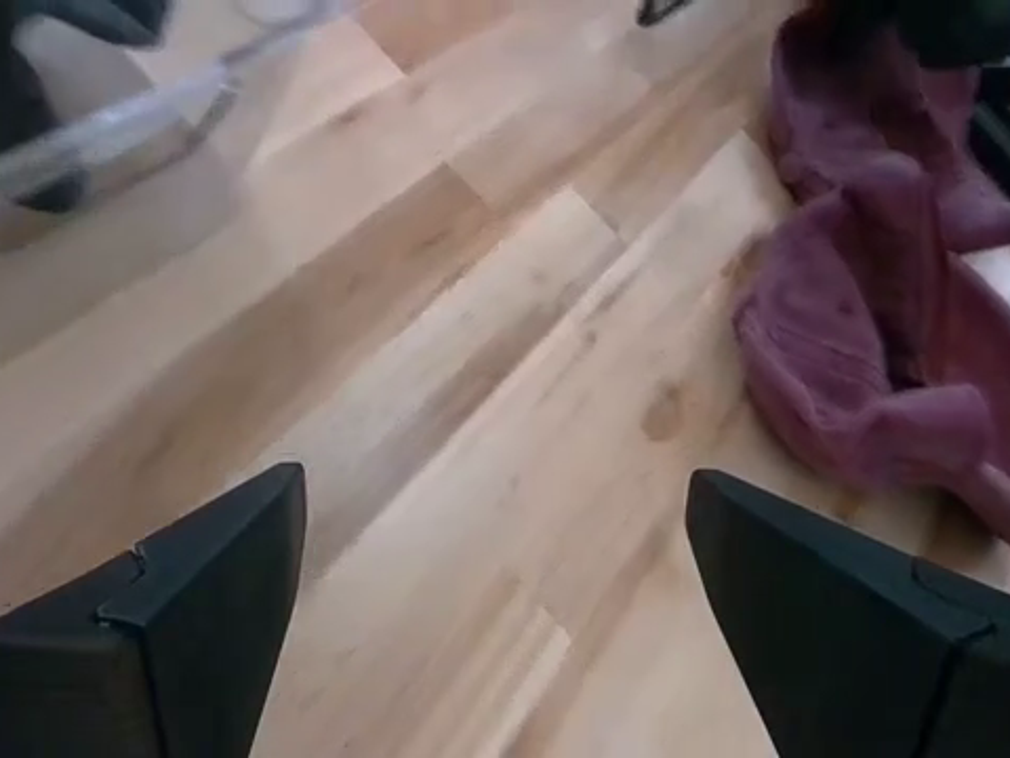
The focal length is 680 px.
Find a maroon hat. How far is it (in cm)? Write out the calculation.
Location: (861, 314)
Edges: (793, 217), (999, 535)
Apparent span = sqrt((999 - 793)^2 + (535 - 217)^2) = 379 px
True span ≈ 18.8 cm
Distance = focal length * true span / apparent span = 680 * 18.8 / 379 = 33.7 cm
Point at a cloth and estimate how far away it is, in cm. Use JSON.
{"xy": [861, 106], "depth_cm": 44.8}
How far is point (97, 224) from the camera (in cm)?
23.8
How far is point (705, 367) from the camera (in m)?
0.34
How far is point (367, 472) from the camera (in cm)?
24.9
